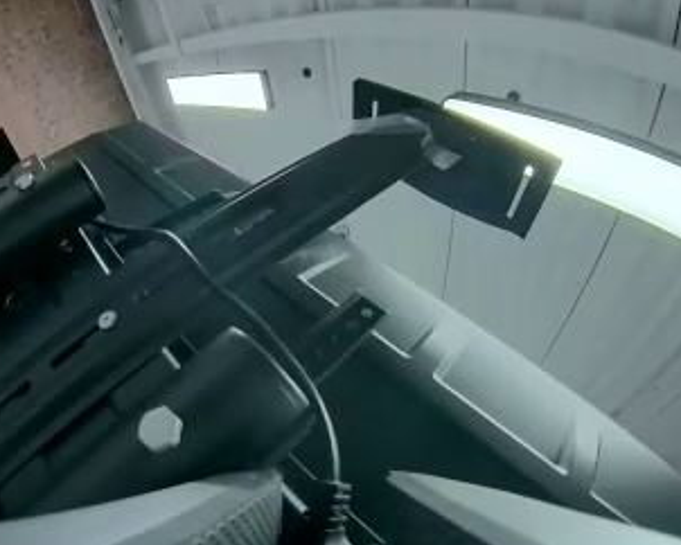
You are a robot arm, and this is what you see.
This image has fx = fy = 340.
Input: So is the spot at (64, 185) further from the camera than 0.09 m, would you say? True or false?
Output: True
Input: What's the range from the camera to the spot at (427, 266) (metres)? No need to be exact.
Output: Approx. 2.03 m
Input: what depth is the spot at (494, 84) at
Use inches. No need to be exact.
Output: Approx. 47 in
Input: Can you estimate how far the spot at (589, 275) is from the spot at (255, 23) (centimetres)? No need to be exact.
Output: Approx. 203 cm
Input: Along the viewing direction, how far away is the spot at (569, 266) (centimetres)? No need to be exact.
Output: Approx. 137 cm
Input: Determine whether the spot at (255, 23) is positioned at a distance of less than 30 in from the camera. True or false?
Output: False
